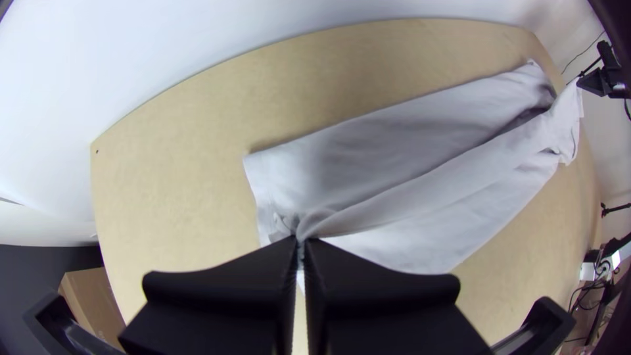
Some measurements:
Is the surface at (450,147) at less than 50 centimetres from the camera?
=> Yes.
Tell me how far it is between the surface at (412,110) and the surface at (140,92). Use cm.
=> 37.0 centimetres.
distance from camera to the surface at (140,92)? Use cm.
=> 25.0 centimetres.
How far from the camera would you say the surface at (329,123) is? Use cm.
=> 24.6 centimetres.
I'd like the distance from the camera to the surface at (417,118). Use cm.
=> 23.9 centimetres.
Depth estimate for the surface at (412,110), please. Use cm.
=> 24.2 centimetres.
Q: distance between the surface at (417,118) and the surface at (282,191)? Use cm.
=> 17.9 centimetres.
